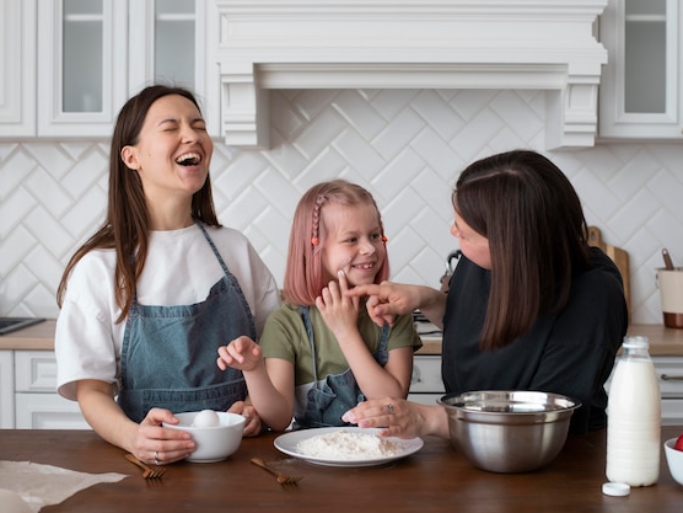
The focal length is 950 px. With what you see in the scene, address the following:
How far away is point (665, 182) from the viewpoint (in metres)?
3.56

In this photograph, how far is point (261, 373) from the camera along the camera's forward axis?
176cm

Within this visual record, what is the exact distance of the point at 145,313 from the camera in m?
1.87

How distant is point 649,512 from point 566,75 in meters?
2.10

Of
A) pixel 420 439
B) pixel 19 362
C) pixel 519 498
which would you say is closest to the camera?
pixel 519 498

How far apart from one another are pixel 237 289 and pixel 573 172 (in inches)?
75.7

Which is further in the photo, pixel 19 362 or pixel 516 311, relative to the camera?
pixel 19 362

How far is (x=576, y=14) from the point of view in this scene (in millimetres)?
3121

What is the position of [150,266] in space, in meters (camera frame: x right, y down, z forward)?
(-0.39, 0.02, 1.94)

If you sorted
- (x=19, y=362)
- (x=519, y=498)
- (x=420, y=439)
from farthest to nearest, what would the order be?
(x=19, y=362) > (x=420, y=439) > (x=519, y=498)

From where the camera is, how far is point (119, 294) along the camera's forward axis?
186cm

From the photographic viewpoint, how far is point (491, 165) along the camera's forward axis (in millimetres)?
1794

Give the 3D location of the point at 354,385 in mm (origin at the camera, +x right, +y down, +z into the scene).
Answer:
(26, 259, 1917)

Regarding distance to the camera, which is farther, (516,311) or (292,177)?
(292,177)

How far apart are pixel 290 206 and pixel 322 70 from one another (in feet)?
1.86

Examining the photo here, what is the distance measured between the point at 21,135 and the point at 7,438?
1805 mm

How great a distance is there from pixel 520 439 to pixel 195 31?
2225 mm

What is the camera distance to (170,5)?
3307 mm

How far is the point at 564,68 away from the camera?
3.17 metres

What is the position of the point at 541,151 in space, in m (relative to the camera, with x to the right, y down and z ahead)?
(0.74, -0.39, 3.54)

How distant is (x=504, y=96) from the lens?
3533mm

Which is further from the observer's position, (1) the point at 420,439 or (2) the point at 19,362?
(2) the point at 19,362

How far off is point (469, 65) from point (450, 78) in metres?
0.08
